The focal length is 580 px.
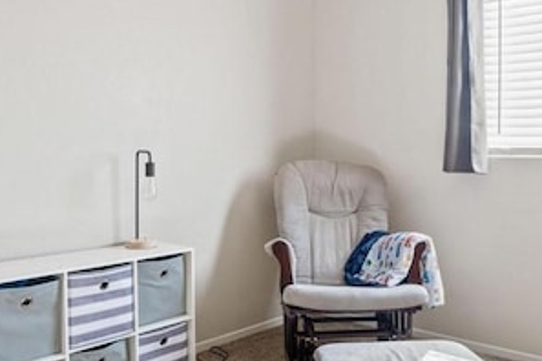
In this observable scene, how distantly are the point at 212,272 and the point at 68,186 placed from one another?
0.99m

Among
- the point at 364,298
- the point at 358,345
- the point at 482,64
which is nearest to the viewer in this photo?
the point at 358,345

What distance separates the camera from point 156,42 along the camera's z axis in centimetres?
286

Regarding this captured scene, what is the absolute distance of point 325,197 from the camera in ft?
10.6

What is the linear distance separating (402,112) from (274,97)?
78cm

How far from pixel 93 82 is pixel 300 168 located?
1.19 meters

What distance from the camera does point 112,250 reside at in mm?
2594

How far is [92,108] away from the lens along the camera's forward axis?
262 cm

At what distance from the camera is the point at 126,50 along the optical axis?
108 inches

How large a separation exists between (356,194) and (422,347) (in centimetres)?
133

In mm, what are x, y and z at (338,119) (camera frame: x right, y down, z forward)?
(435, -395, 3649)

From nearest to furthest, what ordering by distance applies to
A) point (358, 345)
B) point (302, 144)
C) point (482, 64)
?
point (358, 345) → point (482, 64) → point (302, 144)

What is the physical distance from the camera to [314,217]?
320 centimetres

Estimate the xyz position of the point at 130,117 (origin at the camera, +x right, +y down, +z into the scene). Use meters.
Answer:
(-0.67, -0.31, 2.78)

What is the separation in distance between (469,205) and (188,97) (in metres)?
1.61

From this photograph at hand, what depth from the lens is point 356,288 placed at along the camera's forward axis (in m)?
2.60

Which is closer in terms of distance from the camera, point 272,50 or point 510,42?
point 510,42

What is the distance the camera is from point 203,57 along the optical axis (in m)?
3.09

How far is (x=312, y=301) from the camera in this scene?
256 centimetres

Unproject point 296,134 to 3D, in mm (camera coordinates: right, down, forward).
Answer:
(168, -302, 3668)

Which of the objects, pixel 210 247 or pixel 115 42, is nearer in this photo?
pixel 115 42

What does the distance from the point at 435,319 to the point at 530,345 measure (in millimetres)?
524
